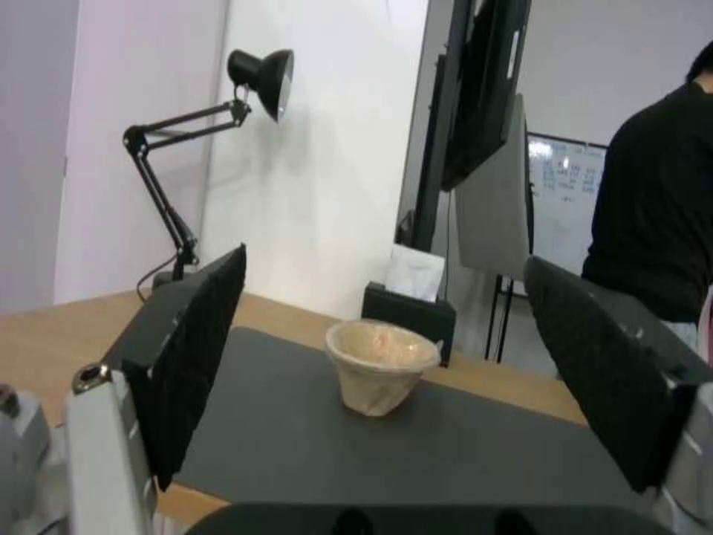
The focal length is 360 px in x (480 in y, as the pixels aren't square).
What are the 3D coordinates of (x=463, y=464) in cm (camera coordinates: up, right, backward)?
(-17.2, 12.7, -42.1)

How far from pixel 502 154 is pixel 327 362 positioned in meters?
1.529

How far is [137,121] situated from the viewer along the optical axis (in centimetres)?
97.1

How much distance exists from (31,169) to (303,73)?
715 mm

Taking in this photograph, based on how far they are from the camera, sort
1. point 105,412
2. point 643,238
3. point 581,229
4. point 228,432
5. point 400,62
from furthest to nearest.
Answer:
1. point 581,229
2. point 643,238
3. point 400,62
4. point 228,432
5. point 105,412

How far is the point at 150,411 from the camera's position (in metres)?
0.076

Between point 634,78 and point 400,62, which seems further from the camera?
point 634,78

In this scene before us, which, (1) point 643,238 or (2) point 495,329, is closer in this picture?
(1) point 643,238

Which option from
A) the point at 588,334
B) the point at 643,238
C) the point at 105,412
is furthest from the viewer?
the point at 643,238

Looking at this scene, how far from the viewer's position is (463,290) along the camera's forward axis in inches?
121.22

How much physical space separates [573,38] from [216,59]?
2918 mm

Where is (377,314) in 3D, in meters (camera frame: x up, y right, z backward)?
(-0.072, 0.047, -0.769)

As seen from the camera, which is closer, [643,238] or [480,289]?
[643,238]

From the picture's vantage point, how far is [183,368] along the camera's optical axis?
8.8 centimetres

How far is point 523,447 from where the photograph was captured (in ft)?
1.620

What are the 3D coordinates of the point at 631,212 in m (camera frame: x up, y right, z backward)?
(0.148, 0.964, -1.246)

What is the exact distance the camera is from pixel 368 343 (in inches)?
22.60

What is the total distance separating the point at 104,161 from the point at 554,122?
2.975m

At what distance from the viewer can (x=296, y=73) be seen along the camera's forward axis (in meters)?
0.948

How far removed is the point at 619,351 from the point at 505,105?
872 millimetres

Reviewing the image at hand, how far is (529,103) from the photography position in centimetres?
284.2

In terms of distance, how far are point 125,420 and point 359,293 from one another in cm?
87.6

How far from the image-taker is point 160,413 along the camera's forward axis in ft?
0.258
